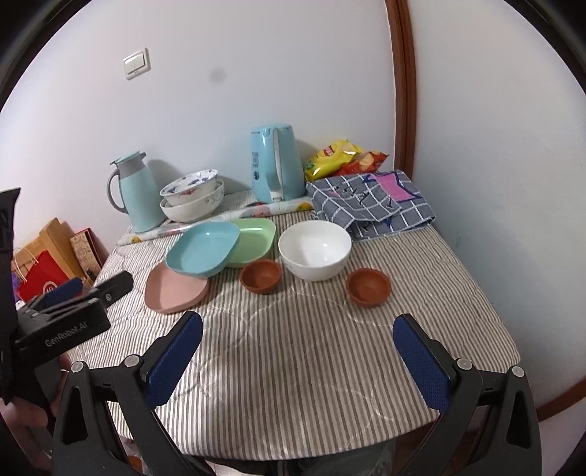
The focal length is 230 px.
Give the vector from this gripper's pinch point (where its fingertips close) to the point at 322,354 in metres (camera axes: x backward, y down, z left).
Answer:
(-0.154, 0.107, -0.033)

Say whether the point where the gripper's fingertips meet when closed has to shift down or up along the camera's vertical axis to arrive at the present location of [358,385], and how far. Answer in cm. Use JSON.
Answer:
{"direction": "down", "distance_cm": 13.6}

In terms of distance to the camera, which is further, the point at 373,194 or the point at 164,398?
the point at 373,194

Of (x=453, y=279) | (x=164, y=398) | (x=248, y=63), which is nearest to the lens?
(x=164, y=398)

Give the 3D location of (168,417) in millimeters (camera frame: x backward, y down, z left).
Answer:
(-211, 234, 181)

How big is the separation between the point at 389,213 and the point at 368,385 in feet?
1.17

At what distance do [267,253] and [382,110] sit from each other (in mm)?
590

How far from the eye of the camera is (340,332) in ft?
1.00

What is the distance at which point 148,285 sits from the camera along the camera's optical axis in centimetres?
37.7

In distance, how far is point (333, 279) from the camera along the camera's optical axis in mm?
385

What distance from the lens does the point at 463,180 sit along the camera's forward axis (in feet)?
1.45

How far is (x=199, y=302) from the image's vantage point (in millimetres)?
371

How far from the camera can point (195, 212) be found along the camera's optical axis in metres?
0.53

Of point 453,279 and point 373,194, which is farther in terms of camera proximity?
point 373,194

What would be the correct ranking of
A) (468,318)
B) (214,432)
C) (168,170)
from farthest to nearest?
(168,170), (468,318), (214,432)

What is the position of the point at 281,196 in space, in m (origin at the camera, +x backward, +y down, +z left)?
(-0.560, -0.134, 0.042)

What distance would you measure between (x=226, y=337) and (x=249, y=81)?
25.07 inches

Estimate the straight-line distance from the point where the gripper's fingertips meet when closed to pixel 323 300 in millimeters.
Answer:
231

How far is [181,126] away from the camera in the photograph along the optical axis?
1.772 ft

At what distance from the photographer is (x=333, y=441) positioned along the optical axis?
0.19m

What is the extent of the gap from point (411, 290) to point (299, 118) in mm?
555

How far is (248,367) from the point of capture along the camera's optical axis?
27.6 centimetres

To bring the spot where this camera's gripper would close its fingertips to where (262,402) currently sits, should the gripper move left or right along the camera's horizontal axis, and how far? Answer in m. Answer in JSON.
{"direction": "left", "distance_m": 0.046}

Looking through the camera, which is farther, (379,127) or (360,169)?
(379,127)

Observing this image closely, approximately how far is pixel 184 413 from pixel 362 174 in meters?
0.59

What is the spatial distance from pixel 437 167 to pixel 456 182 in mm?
92

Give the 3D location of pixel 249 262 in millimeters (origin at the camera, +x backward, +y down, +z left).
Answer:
(-396, 23, 86)
